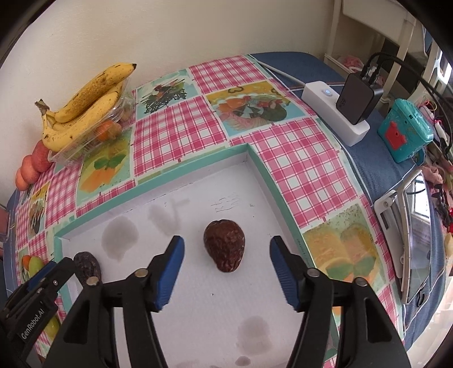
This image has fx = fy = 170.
The wrinkled date at (x=224, y=238) width? Report lengths in millimetres. Format: JSON
Answer: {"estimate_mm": 32}
Tell me the distance between the camera and the wrinkled date at (x=224, y=238). Report lengths in millimetres. Format: JSON
Answer: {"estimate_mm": 132}
In this picture, how far from the camera is the power strip at (x=318, y=95)? Report lengths in millimetres. Format: JSON
Answer: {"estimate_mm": 197}
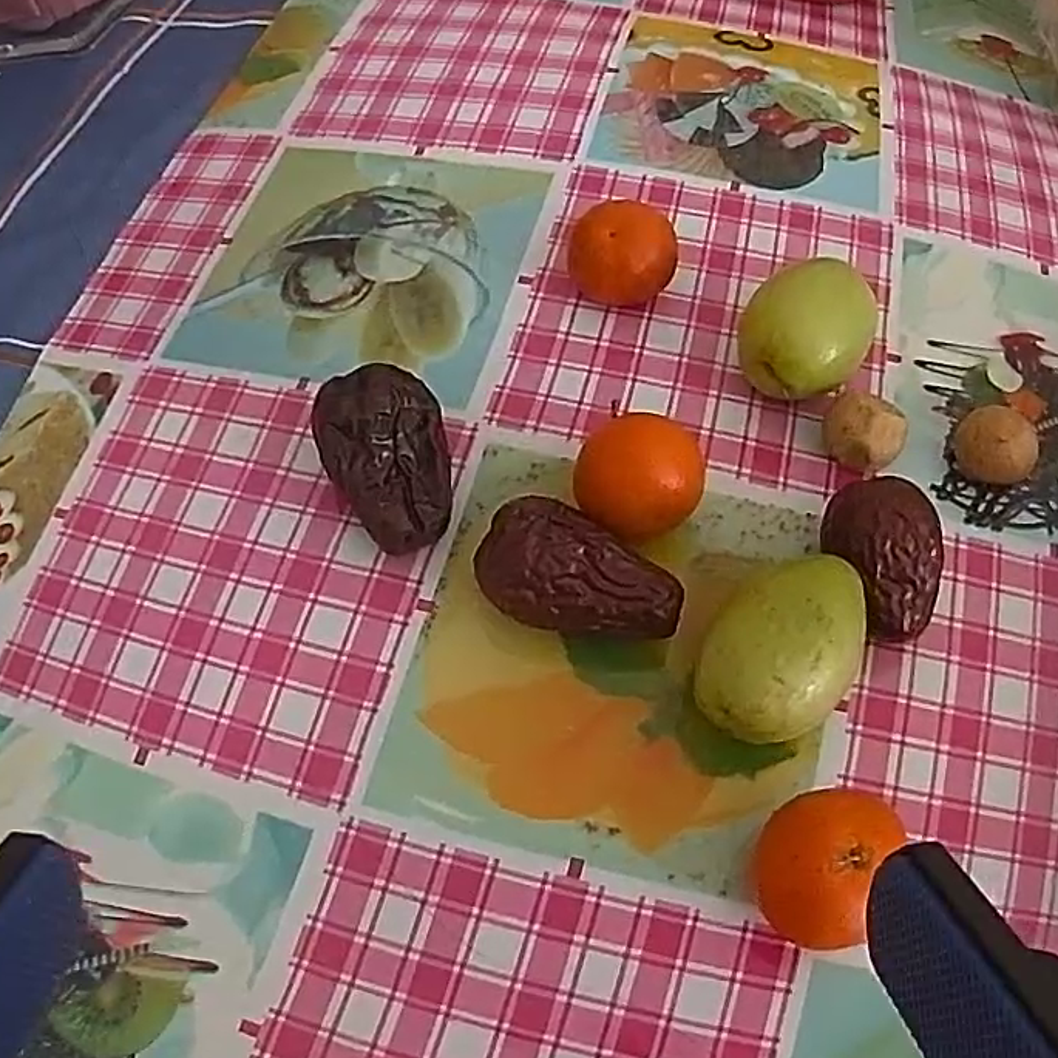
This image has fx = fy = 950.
The dark date at (x=376, y=420) width? Report lengths in millimetres. Format: JSON
Answer: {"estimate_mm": 34}
Tell me the distance between the camera and the dark date at (x=376, y=420). Report lengths in millimetres. Format: JSON
Answer: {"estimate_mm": 258}
